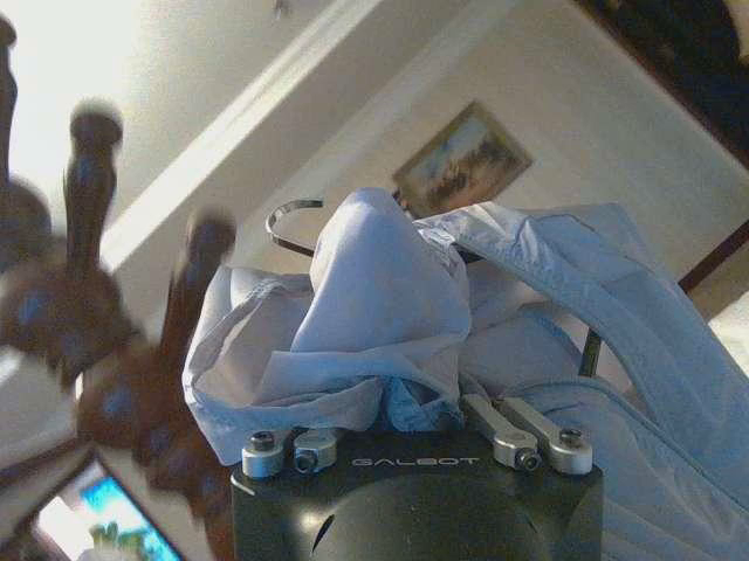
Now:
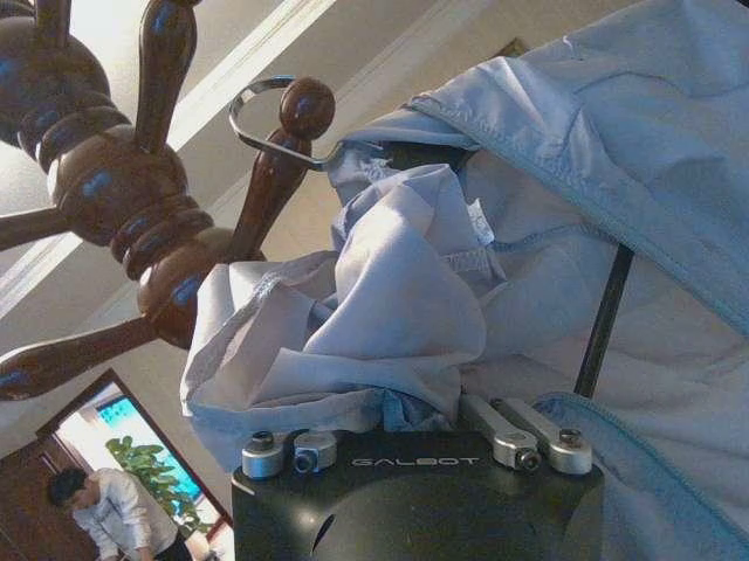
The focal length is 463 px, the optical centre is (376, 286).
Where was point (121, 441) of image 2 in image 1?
[106, 529]
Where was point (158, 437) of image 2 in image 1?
[145, 520]
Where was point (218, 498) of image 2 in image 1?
out of view
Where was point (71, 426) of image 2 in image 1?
[52, 512]
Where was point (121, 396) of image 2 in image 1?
[105, 478]
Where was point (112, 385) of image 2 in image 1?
[96, 466]
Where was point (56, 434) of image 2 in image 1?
[35, 526]
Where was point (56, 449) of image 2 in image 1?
[34, 543]
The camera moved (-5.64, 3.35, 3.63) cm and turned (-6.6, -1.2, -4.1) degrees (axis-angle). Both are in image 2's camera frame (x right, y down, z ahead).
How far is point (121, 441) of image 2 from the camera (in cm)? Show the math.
In image 1: (106, 529)
Lens distortion: small
With the camera's turn undone = (106, 529) rotated by (6.6, 1.2, 4.1) degrees = (118, 444)
Shift in x = 118 − 121 = -3 px, too small to triangulate
Depth by eye ≈ 389.5 cm
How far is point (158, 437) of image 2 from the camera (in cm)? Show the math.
In image 1: (145, 520)
Lens distortion: small
With the camera's turn undone = (145, 520) rotated by (6.6, 1.2, 4.1) degrees = (154, 439)
Shift in x = 154 − 158 = -4 px, too small to triangulate
Depth by eye ≈ 376.3 cm
